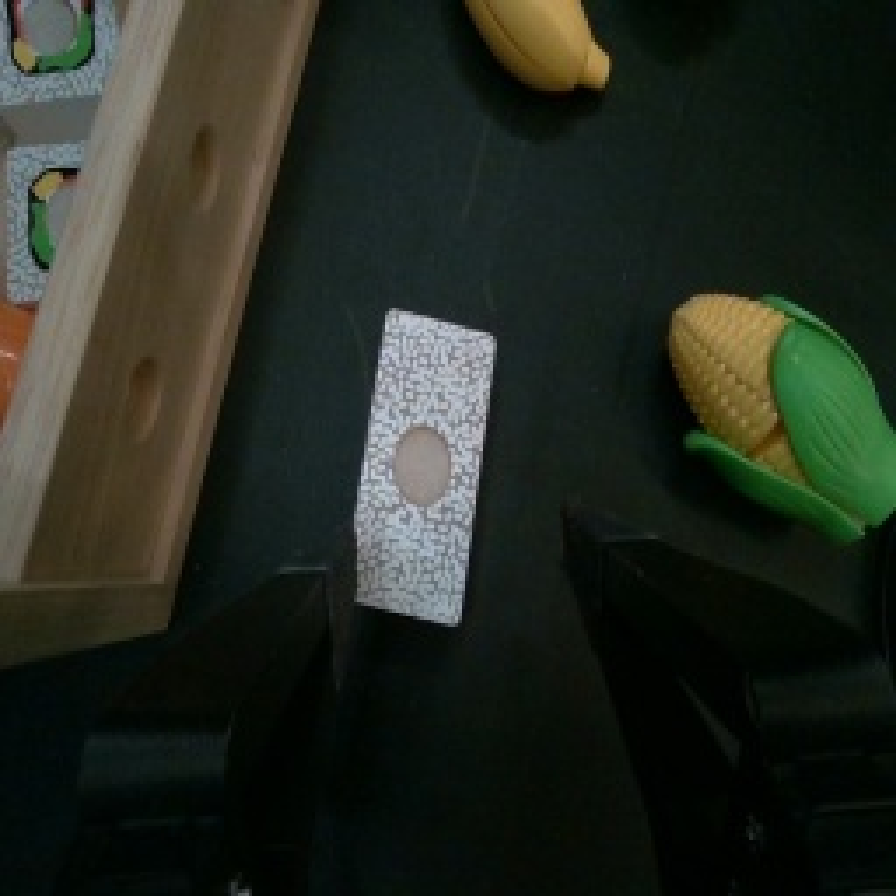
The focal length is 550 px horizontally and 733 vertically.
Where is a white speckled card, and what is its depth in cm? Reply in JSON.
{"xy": [421, 467], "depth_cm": 17.8}
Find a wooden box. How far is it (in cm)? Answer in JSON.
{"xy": [159, 320], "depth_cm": 15.0}
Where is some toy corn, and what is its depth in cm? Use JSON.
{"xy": [789, 404], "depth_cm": 16.5}
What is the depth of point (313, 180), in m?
0.210
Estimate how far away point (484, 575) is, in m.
0.200
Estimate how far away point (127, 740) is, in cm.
7.0
